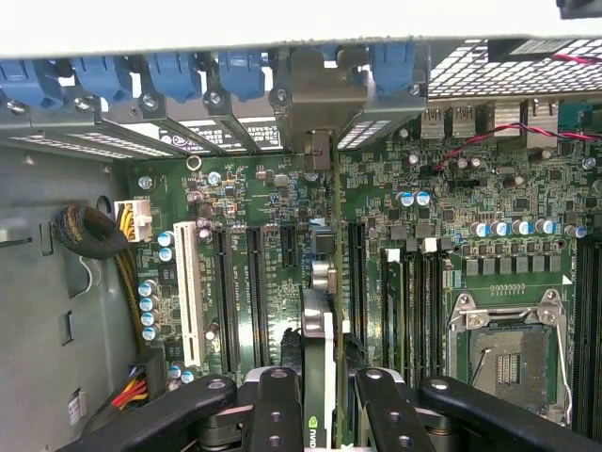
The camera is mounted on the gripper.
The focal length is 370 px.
pixel (269, 181) behind pixel (88, 301) (depth) (mm) = 33
Euclidean pixel (96, 278)–the processor socket at (508, 354) (mm) = 247
the processor socket at (508, 354) distance from viewpoint (mm) = 234
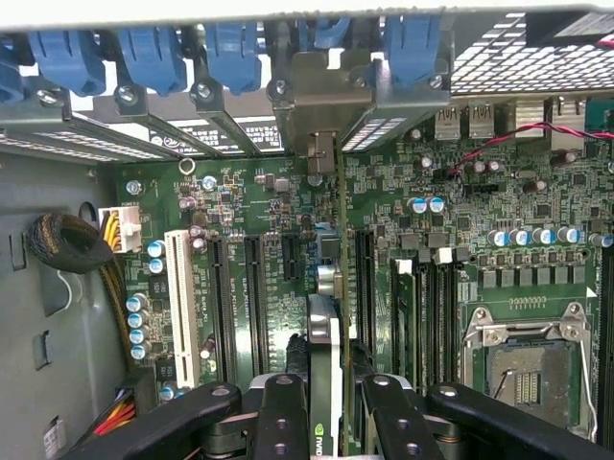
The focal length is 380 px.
Euclidean the empty CPU socket at (523, 369)–the motherboard at (248, 193) (mm) = 190
pixel (489, 159) distance from viewpoint (mm) = 206
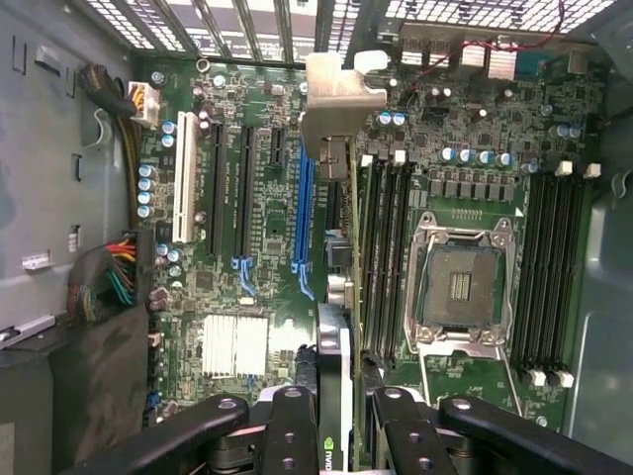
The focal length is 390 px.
Euclidean the thin green gpu card at (335, 341)–pixel (407, 407) (mm) = 41
the thin green gpu card at (335, 341) distance from viewpoint (mm) = 136
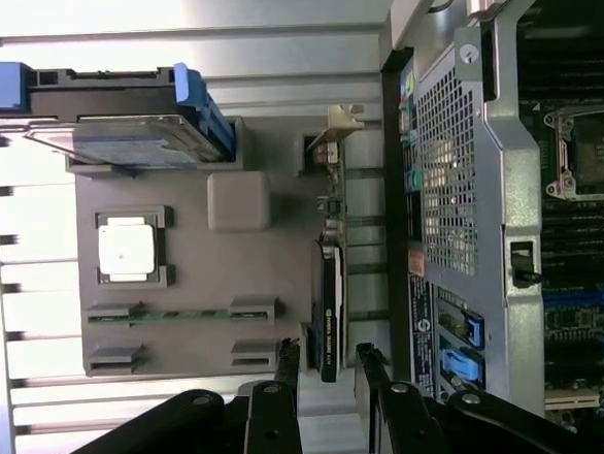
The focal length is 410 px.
Euclidean the slatted metal table at (190, 44)–the memory stick at (183, 315) (mm) = 219
the computer case at (467, 189) distance from viewpoint (mm) = 204
